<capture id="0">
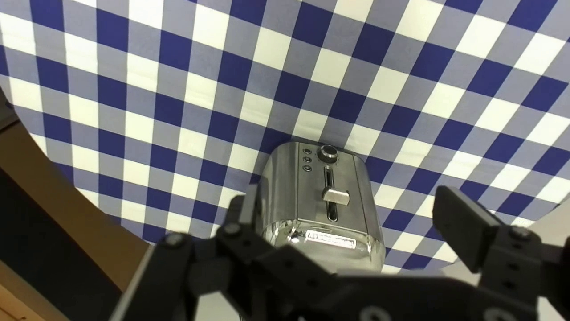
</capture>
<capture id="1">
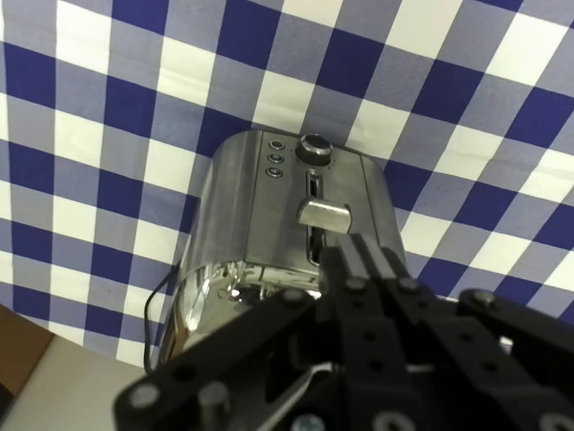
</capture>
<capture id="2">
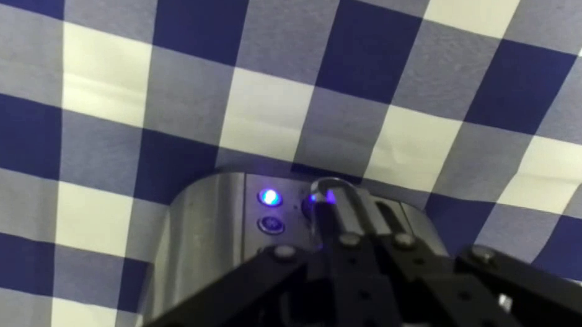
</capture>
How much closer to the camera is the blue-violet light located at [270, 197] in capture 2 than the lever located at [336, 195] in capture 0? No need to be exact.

16 cm.

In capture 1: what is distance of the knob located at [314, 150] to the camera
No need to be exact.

Approx. 32 cm.

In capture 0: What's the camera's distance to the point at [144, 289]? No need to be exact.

Approx. 9 cm.

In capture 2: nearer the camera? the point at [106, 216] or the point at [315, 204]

The point at [315, 204].

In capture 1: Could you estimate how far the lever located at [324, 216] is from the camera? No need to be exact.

Approx. 25 cm.

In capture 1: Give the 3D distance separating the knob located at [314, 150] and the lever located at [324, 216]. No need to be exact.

Approx. 8 cm.

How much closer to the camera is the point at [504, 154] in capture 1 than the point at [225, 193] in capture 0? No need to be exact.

17 cm.

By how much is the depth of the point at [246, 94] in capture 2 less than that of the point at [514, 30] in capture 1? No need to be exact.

10 cm.

